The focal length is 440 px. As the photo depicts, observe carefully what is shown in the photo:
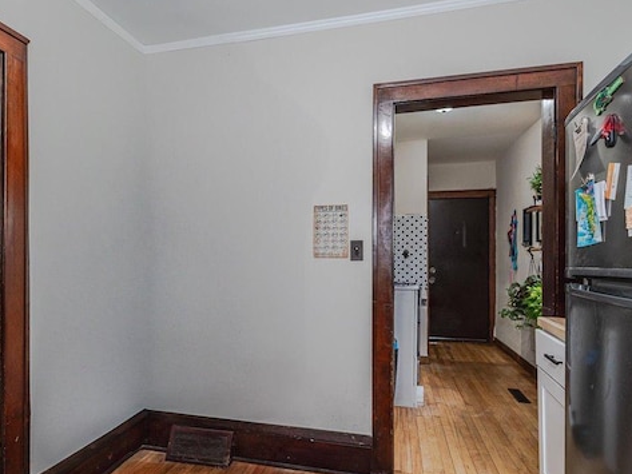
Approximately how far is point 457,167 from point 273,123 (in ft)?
14.8

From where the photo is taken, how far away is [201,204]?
2.63 meters

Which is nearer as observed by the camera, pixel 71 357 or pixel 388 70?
pixel 71 357

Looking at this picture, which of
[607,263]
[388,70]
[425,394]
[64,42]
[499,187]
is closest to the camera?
[607,263]

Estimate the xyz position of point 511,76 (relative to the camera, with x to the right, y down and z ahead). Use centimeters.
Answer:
(95, -79, 231)

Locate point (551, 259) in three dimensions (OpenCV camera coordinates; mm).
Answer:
(1150, 115, 2305)

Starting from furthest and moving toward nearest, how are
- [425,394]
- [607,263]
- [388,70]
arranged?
[425,394] → [388,70] → [607,263]

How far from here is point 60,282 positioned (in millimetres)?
1969

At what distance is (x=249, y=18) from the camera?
2.43m

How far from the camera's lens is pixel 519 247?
5.20 meters

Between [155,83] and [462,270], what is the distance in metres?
4.94

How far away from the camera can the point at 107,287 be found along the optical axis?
231cm

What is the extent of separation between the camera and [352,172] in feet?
8.07

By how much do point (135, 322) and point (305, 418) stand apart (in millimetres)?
1151

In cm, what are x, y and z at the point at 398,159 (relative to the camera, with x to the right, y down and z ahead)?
(90, -86, 507)

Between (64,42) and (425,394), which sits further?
(425,394)

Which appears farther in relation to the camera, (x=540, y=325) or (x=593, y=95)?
(x=540, y=325)

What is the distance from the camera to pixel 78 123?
6.91 ft

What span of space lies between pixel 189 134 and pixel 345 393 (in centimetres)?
178

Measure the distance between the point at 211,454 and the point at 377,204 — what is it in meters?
1.68

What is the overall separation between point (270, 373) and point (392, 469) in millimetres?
814

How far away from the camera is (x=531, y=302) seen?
3722 millimetres

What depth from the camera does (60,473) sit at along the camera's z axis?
1913 mm
